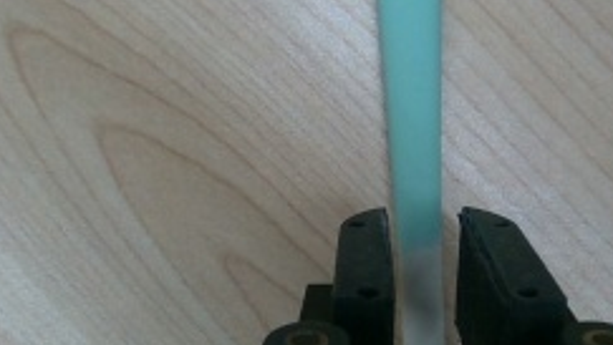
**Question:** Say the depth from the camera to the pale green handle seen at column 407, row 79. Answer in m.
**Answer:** about 0.118 m

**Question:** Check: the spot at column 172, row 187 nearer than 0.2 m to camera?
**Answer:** yes

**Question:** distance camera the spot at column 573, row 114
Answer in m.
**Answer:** about 0.117 m

